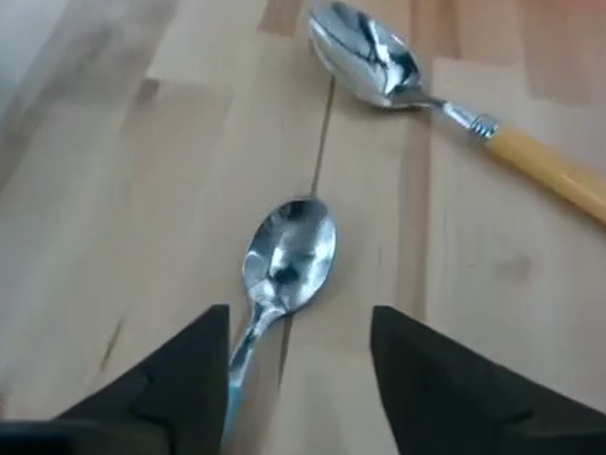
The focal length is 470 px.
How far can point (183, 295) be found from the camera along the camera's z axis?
15.8cm

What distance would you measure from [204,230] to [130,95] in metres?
0.081

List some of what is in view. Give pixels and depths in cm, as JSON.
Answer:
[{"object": "orange-handled spoon", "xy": [548, 167], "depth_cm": 19.2}]

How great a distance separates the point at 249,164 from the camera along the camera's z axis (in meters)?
0.191

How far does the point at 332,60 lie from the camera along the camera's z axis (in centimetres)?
21.0

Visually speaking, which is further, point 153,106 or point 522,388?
point 153,106

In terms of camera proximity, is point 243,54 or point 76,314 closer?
point 76,314

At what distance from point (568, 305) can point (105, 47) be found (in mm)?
226

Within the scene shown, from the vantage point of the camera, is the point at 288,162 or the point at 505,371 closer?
the point at 505,371

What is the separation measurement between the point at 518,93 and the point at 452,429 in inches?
7.65

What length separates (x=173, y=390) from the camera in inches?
2.49

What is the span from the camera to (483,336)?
16.0 centimetres

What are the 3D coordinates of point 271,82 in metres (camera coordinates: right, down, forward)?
(-0.015, -0.067, 0.218)

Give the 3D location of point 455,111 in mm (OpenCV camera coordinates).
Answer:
(64, -49, 208)

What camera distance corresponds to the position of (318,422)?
0.140 metres

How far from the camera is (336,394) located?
145 millimetres

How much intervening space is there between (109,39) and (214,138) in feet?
0.279

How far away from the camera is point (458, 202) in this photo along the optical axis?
0.620ft
